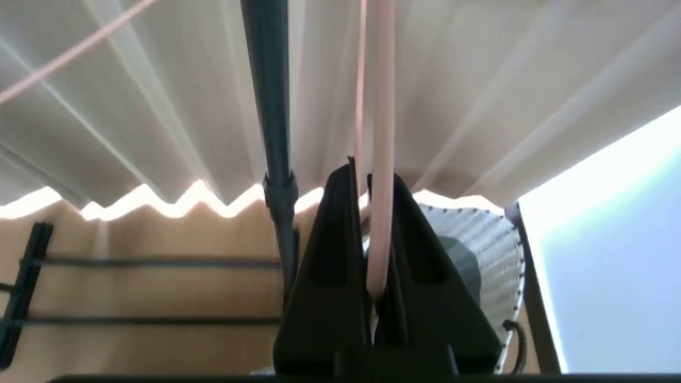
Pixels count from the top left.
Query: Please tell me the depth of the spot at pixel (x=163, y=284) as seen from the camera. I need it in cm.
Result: around 96.1 centimetres
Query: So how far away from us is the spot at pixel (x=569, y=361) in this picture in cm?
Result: around 92.2 centimetres
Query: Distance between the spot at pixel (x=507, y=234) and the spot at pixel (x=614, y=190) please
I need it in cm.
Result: around 31.7 centimetres
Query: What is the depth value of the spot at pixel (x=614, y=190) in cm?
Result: around 81.4 centimetres
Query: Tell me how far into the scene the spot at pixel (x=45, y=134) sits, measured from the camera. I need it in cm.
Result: around 67.6 centimetres
